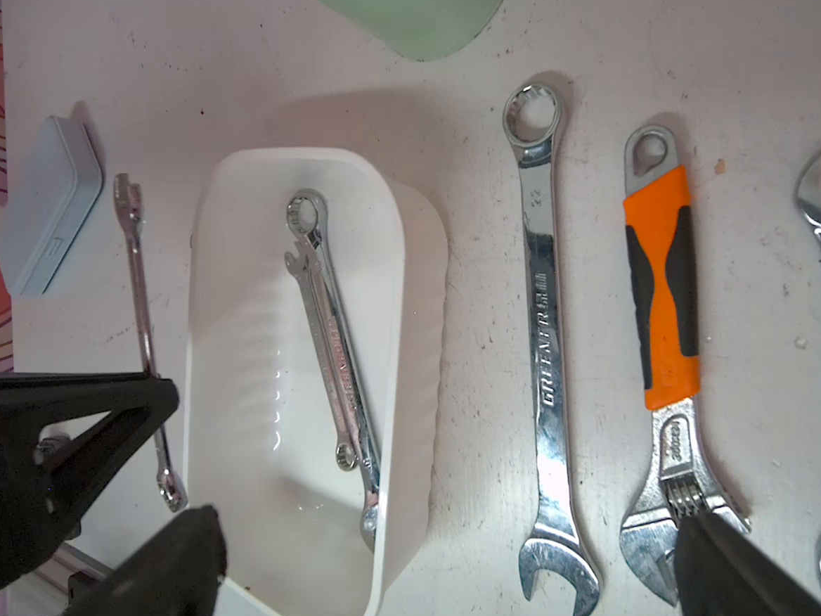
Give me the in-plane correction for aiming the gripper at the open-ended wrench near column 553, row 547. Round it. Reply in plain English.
To center the open-ended wrench near column 553, row 547 on the tool axis, the gripper moves 0.05 m right and 0.15 m down.
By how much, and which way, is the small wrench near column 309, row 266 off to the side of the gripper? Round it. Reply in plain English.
The lateral shift required before the jaws line up with the small wrench near column 309, row 266 is 0.11 m left.
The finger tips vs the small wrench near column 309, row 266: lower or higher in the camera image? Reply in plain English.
In the camera image, the finger tips appear lower than the small wrench near column 309, row 266.
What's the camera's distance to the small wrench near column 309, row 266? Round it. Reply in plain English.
The small wrench near column 309, row 266 has a depth from the camera of 0.33 m.
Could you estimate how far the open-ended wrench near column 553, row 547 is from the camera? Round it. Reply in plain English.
The distance between the lens and the open-ended wrench near column 553, row 547 is 0.25 m.
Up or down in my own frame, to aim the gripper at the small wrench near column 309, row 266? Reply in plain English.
In gripper coordinates, the vertical direction toward the small wrench near column 309, row 266 is down.
